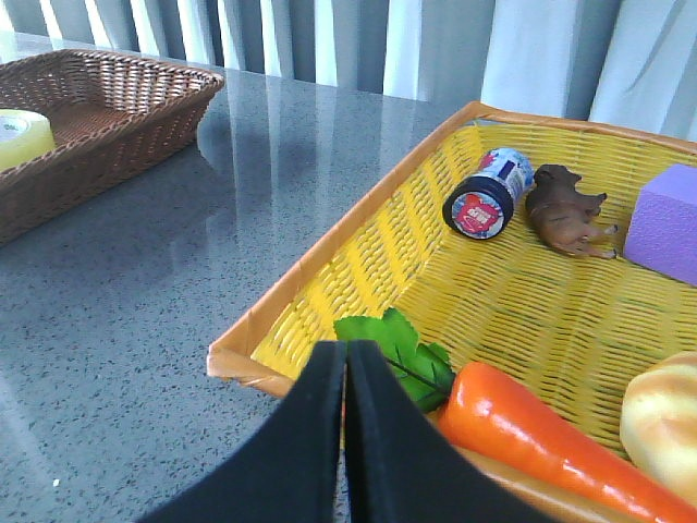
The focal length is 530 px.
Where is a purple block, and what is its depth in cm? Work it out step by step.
Position in the image: (671, 224)
Opposite edges: (659, 174), (659, 272)
Size in pixels = 272 − 174 = 98 px
Real size ≈ 6.9 cm
Depth = focal length × real size / size in pixels = 530 × 6.9 / 98 = 37.3 cm
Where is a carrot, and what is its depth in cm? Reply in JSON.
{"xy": [545, 440], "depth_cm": 21.9}
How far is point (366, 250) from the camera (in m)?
0.327
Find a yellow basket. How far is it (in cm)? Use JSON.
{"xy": [327, 252], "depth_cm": 29.3}
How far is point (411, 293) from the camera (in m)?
0.366
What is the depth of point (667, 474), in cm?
23.3
